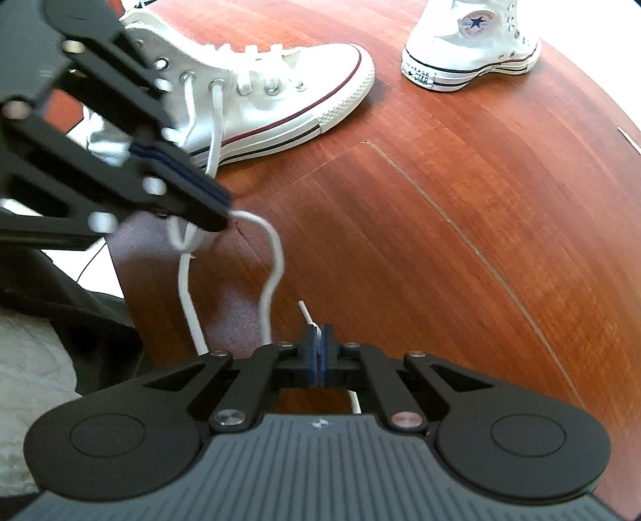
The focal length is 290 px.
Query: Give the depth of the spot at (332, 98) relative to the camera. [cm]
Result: 20.5 centimetres
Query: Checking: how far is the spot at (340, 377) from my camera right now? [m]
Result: 0.103 metres
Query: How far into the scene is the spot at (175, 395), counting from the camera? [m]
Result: 0.063 metres
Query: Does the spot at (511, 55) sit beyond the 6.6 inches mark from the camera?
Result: yes
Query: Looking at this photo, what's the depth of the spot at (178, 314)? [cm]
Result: 18.7 centimetres
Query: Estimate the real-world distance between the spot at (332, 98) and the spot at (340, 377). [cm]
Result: 19.4 centimetres
